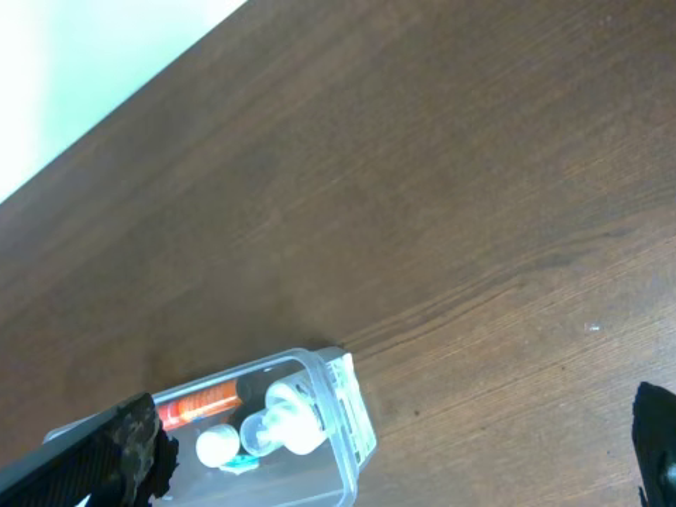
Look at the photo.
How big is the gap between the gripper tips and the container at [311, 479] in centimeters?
approximately 43 cm
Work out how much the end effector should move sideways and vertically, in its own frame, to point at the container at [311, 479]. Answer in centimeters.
left 7 cm, then down 34 cm
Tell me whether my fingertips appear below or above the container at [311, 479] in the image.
above
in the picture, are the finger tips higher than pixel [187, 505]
yes
